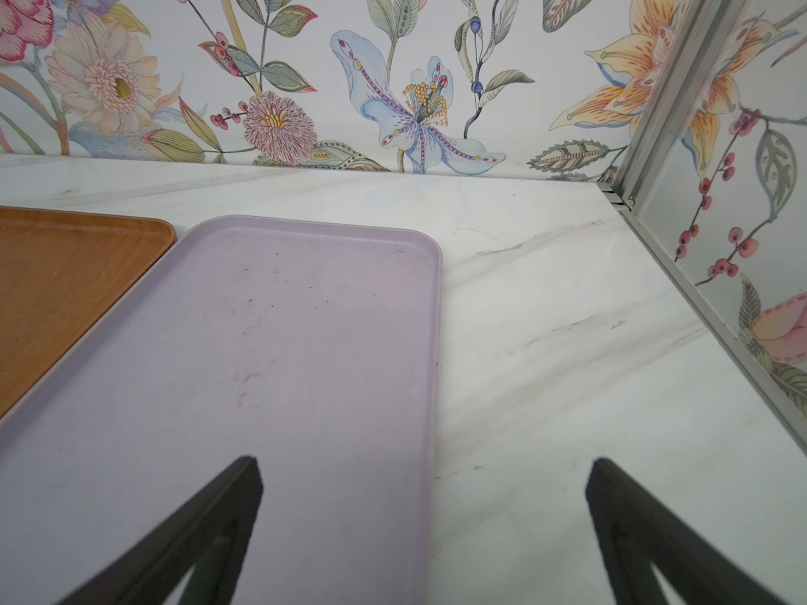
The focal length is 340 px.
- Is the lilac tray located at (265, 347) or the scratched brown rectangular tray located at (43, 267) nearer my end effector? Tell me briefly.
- The lilac tray sits closer.
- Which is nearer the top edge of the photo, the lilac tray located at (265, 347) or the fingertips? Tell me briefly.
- The lilac tray located at (265, 347) is closer to the top edge than the fingertips.
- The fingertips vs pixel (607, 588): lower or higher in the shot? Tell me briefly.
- In the shot, the fingertips appear higher than pixel (607, 588).
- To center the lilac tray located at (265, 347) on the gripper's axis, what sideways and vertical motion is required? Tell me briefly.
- Shift 10.7 cm left and 4.4 cm down.
